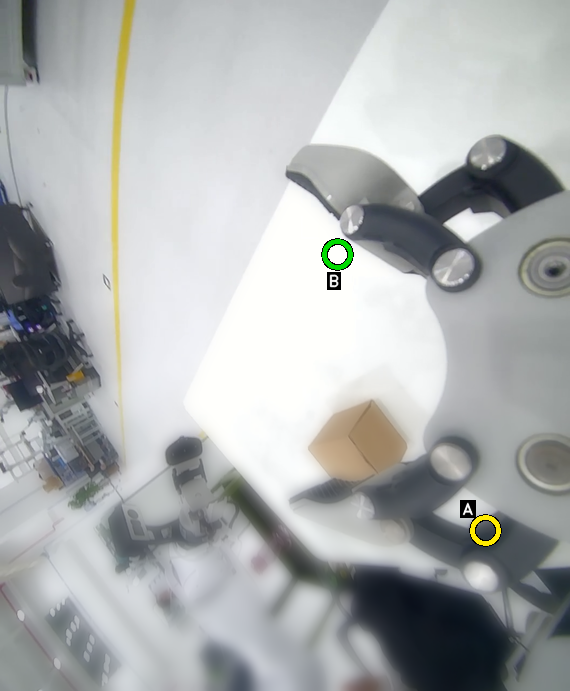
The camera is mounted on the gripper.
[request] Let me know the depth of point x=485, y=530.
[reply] 0.065 m.
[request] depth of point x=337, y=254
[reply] 0.299 m.
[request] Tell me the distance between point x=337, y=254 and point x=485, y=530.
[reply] 0.287 m.
